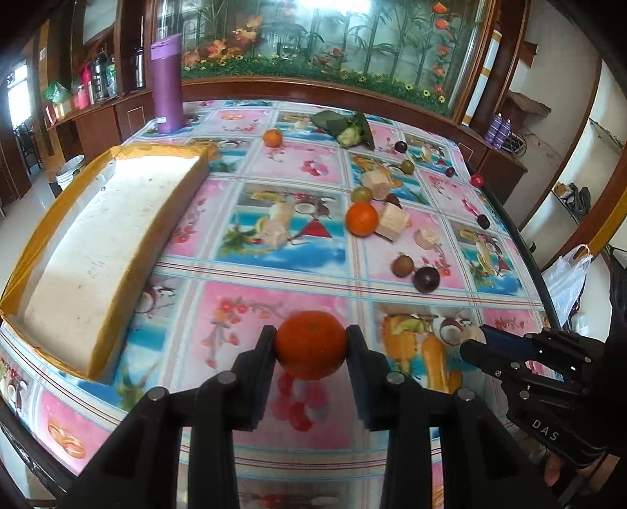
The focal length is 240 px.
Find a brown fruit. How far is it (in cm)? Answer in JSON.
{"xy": [402, 265], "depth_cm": 21.6}
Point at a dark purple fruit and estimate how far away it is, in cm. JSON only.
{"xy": [426, 279], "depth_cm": 20.9}
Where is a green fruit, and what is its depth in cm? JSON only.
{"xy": [361, 194], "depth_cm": 27.3}
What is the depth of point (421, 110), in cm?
99.1
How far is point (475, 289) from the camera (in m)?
0.235
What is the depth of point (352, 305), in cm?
20.1
